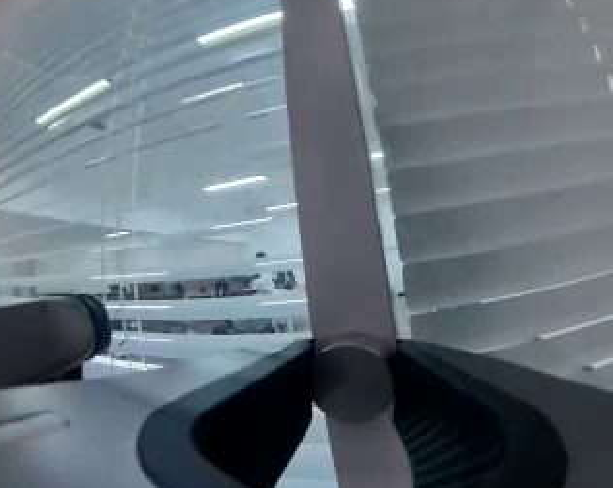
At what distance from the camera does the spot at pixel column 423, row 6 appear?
147 millimeters

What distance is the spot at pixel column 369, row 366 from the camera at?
102 millimeters

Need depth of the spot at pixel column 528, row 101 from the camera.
131 millimeters

